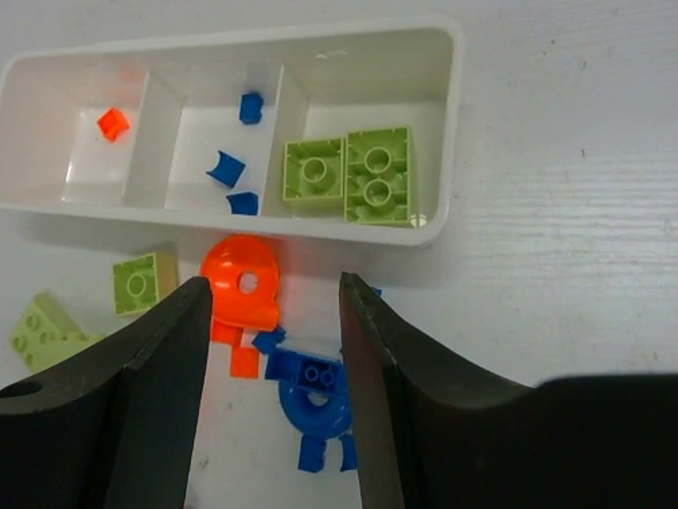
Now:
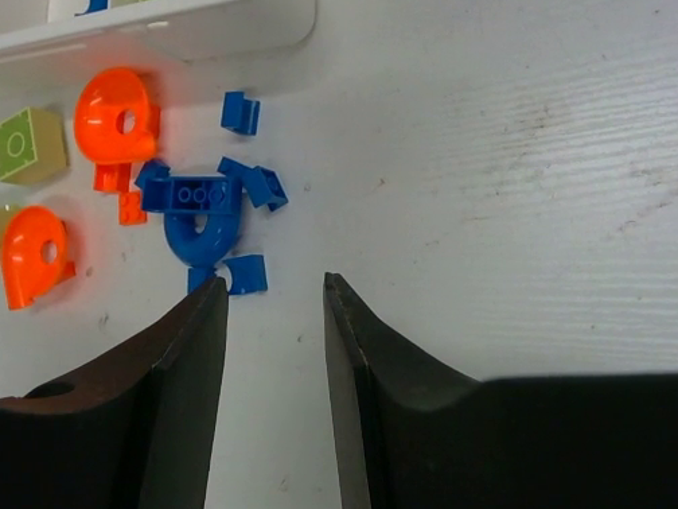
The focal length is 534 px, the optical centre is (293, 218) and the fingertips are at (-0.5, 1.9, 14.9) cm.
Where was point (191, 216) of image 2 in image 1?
[312, 392]
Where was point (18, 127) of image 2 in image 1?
[139, 268]
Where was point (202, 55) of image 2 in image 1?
[331, 238]
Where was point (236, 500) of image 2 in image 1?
out of view
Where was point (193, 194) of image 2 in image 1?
[320, 375]
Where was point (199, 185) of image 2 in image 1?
[326, 367]
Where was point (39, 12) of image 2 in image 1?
[167, 158]
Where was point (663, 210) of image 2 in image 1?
out of view
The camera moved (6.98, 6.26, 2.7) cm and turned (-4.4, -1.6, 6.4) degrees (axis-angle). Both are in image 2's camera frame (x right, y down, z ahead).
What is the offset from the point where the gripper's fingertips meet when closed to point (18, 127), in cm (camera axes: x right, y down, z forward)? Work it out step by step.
Same point in image 1: (139, 268)
Lens distortion: small
Corrected for the turn = (139, 268) rotated by (4.4, 1.6, -6.4) degrees = (160, 242)
Parallax in x = 160 - 18 = 142 px
Pixels from centre = 160 - 293 = -133 px
Depth = (focal length * move right - pixels from centre * move ahead) / parallax = (534 * 6.98 - (-133) * 2.7) / 142 = (3727.32 - (-359.1)) / 142 = 4086.42 / 142 = 28.8 cm
Right of the camera ~ -15.0 cm
Down from the camera ~ -5.0 cm
From the fingertips = (right, down, depth) - fingertips = (-15.0, -5.0, 28.8) - (-0.5, 1.9, 14.9) = (-14.5, -6.9, 13.9) cm
Between the fingers? no
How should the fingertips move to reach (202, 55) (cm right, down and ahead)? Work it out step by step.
Same point in image 1: (331, 238)
Lens distortion: small
Corrected for the turn = (331, 238) rotated by (4.4, 1.6, -6.4) degrees = (346, 192)
Parallax in x = 346 - 202 = 144 px
Pixels from centre = 346 - 293 = 53 px
Depth = (focal length * move right - pixels from centre * move ahead) / parallax = (534 * 6.98 - 53 * 2.7) / 144 = (3727.32 - 143.1) / 144 = 3584.22 / 144 = 24.9 cm
Right of the camera = (x - centre x) * depth / focal length = (202 - 293) * 24.9 / 534 = -4.2 cm
Down from the camera = (y - centre y) * depth / focal length = (55 - 218) * 24.9 / 534 = -7.6 cm
From the fingertips = (right, down, depth) - fingertips = (-4.2, -7.6, 24.9) - (-0.5, 1.9, 14.9) = (-3.7, -9.5, 10.0) cm
Between the fingers? no
